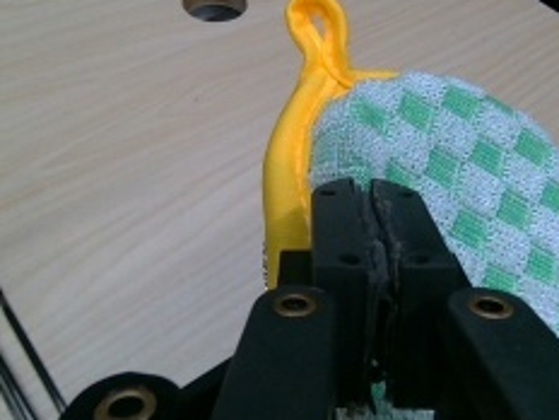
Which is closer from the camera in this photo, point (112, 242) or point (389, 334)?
point (389, 334)

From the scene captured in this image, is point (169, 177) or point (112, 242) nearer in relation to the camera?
point (112, 242)

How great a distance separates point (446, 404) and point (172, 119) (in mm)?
285

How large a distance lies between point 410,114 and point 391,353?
7.7 cm

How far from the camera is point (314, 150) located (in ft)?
0.439

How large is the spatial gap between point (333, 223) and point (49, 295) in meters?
0.208

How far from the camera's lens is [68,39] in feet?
1.215

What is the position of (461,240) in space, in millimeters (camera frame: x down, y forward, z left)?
(7, 127, -45)

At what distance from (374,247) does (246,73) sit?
292mm

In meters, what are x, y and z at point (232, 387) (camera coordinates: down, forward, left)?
(0.020, 0.059, 0.005)

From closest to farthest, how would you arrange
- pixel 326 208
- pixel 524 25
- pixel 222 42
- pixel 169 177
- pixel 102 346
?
1. pixel 326 208
2. pixel 102 346
3. pixel 169 177
4. pixel 222 42
5. pixel 524 25

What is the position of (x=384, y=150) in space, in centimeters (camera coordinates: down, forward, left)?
(-1.5, 13.2, -2.7)

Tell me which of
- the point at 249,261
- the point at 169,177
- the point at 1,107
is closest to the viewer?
the point at 249,261

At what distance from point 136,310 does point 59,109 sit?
14.8cm

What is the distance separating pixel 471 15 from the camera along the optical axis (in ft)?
1.388

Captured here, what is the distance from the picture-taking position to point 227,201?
0.974ft

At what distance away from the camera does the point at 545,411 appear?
53mm

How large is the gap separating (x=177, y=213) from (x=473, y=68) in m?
0.246

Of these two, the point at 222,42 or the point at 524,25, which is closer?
the point at 222,42

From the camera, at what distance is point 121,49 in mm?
369

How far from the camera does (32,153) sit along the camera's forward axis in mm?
309

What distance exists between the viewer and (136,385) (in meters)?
0.063

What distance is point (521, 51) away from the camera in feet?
1.311
